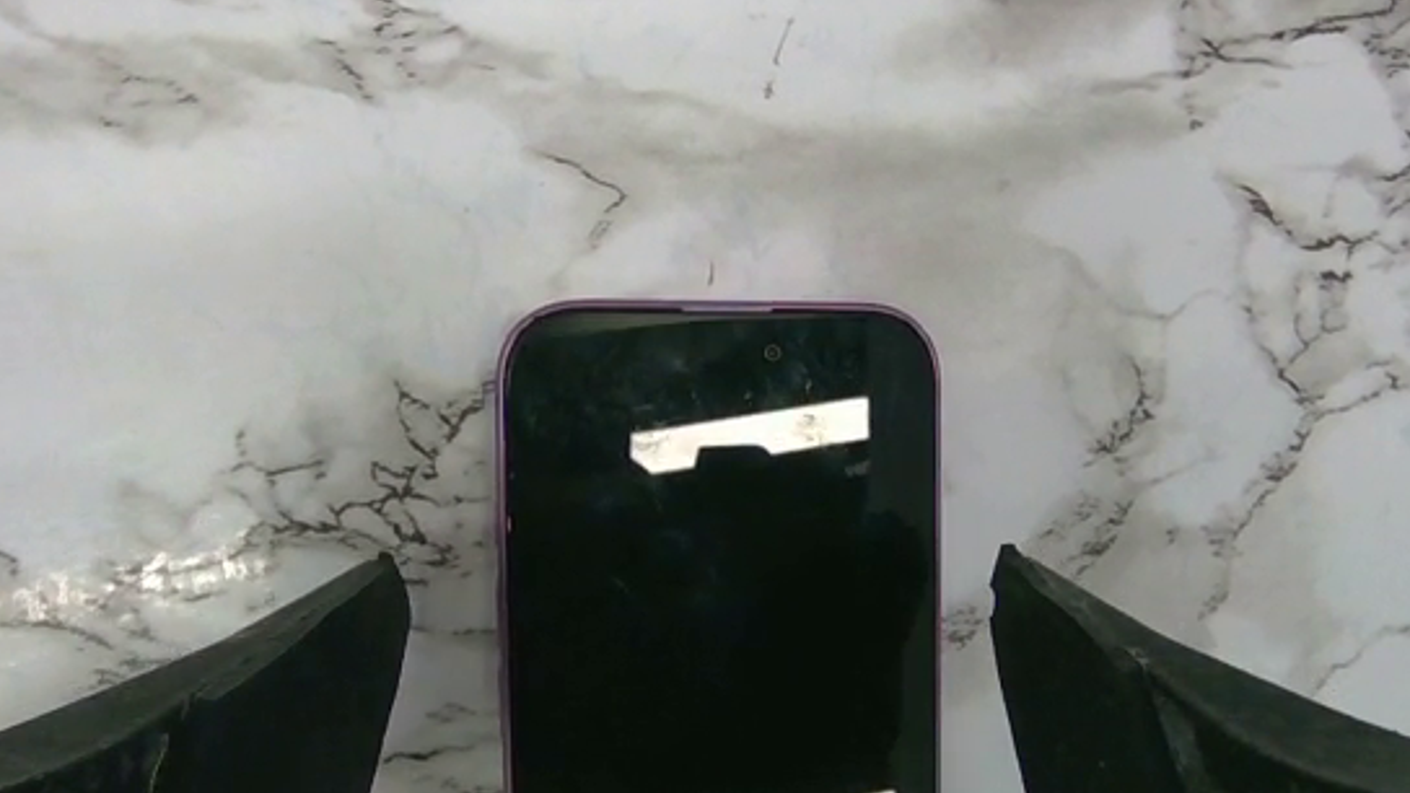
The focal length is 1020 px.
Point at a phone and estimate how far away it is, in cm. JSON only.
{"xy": [721, 467], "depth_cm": 16.1}
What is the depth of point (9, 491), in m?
0.148
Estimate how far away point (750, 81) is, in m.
0.171
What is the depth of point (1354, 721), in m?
0.083
